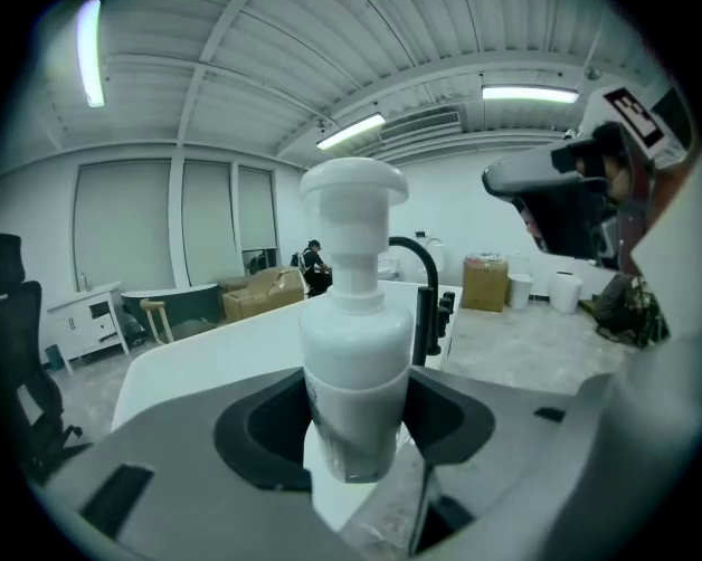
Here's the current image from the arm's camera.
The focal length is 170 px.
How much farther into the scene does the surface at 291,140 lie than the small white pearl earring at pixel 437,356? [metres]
Not in the image
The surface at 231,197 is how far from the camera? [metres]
Around 2.36 m
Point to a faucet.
424,294
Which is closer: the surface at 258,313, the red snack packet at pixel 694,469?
No red snack packet in view
